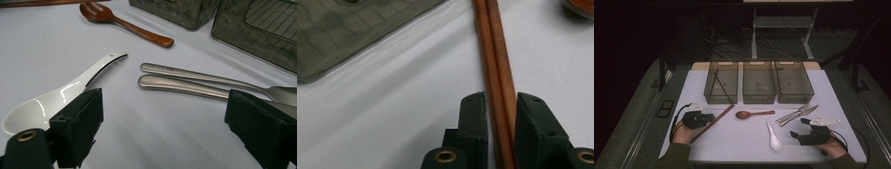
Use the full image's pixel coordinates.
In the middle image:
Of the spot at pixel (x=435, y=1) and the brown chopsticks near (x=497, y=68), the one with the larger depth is the spot at pixel (x=435, y=1).
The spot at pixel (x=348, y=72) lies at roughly 6 in from the camera.
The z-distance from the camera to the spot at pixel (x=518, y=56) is 6 in.
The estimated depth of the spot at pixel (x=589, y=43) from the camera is 6 in.
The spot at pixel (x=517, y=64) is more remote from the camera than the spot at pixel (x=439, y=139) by 1 in.
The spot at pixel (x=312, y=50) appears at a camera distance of 5 in.
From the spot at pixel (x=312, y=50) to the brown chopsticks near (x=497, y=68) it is 4 in.
